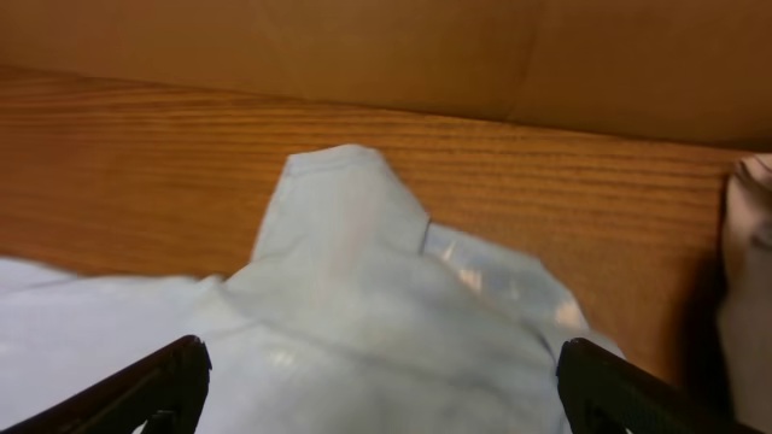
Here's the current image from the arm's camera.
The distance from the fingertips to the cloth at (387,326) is 123 millimeters.
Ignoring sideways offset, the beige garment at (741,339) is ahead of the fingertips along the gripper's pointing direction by 44 millimeters.
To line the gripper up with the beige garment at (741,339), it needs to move 137 millimeters to the right.
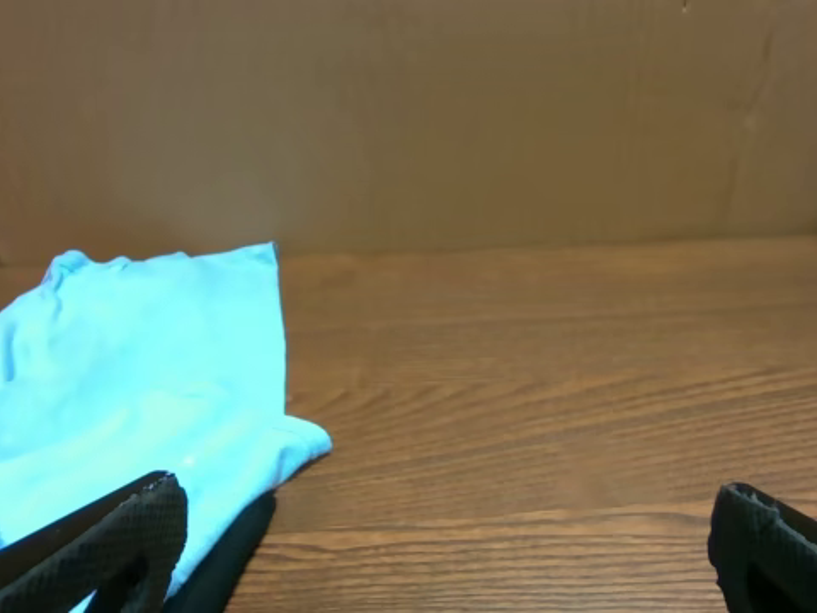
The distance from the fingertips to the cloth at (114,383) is 381 millimeters.
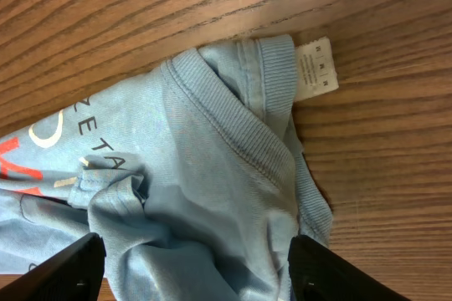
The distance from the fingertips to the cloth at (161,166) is 76 millimeters.
